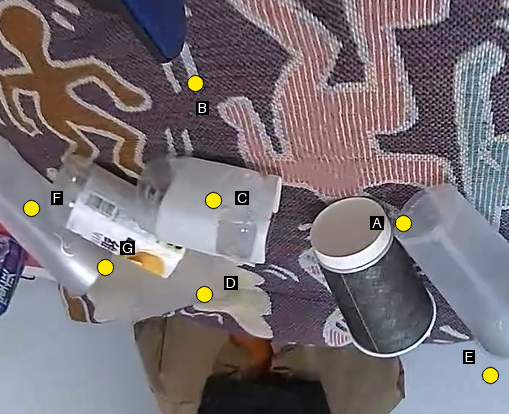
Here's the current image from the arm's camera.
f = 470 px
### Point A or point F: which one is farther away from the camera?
point F

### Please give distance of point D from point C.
~6.0 inches

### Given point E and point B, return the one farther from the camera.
point E

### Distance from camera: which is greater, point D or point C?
point D

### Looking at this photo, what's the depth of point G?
~18.0 inches

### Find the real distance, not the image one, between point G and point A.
~11.7 inches

